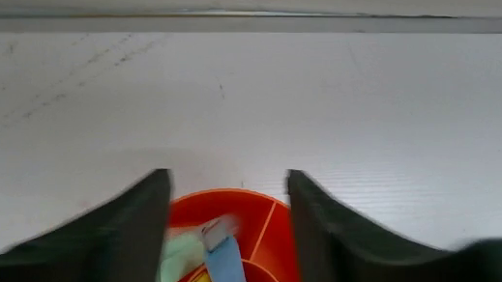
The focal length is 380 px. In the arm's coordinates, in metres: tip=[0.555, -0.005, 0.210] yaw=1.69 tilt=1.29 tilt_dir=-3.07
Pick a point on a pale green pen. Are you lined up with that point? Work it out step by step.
Pale green pen: pixel (180, 254)
Where the gripper would land if lowered vertically: (210, 221)
Offset right in the picture ≈ -0.018 m
Offset up in the picture ≈ -0.023 m
Picture right, in the arm's axes = (cos(yaw), sin(yaw)) = (cos(1.69), sin(1.69)) = (-0.119, 0.993)
Picture up, in the arm's axes = (-sin(yaw), cos(yaw)) = (-0.993, -0.119)
Move = offset right × picture right + offset up × picture up = -0.018 × (-0.119, 0.993) + (-0.023) × (-0.993, -0.119) = (0.025, -0.015) m
New position = tip + move = (0.555, -0.005) + (0.025, -0.015) = (0.580, -0.020) m
Length of the move = √(0.025² + (-0.015)²) = 0.029 m
Lined up (within 0.02 m)? 0.029 ≥ 0.02, so no
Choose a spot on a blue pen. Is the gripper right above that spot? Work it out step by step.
Blue pen: pixel (226, 270)
Where the gripper would land if lowered vertically: (210, 221)
Offset right in the picture ≈ 0.007 m
Offset up in the picture ≈ -0.032 m
Picture right, in the arm's axes = (cos(yaw), sin(yaw)) = (cos(1.69), sin(1.69)) = (-0.119, 0.993)
Picture up, in the arm's axes = (-sin(yaw), cos(yaw)) = (-0.993, -0.119)
Move = offset right × picture right + offset up × picture up = 0.007 × (-0.119, 0.993) + (-0.032) × (-0.993, -0.119) = (0.031, 0.011) m
New position = tip + move = (0.555, -0.005) + (0.031, 0.011) = (0.586, 0.006) m
Length of the move = √(0.031² + 0.011²) = 0.033 m
Lined up (within 0.02 m)? 0.033 ≥ 0.02, so no
